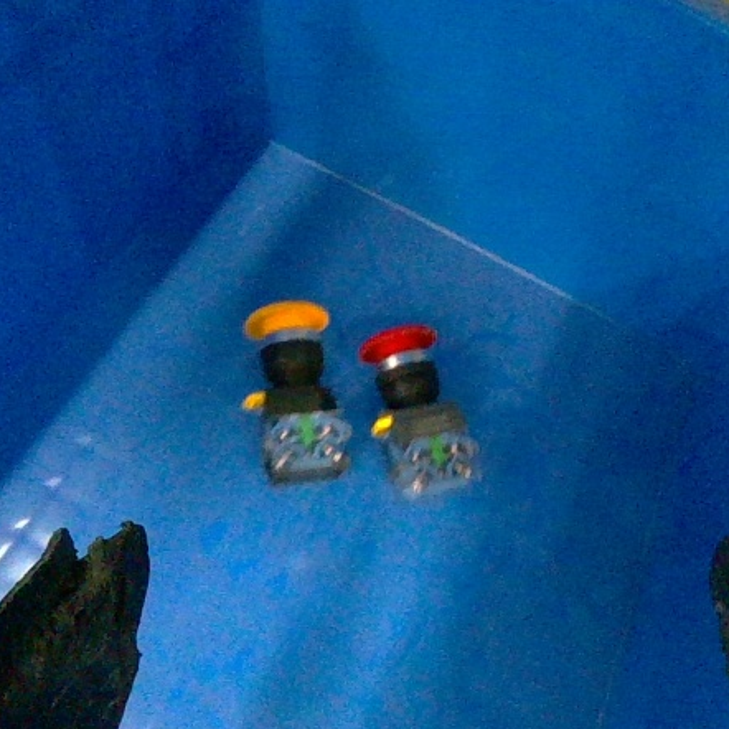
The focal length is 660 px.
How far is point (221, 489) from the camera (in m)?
0.301
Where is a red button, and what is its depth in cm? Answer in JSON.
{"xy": [403, 338], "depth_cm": 33.2}
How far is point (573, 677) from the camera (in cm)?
29.7
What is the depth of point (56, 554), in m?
0.085
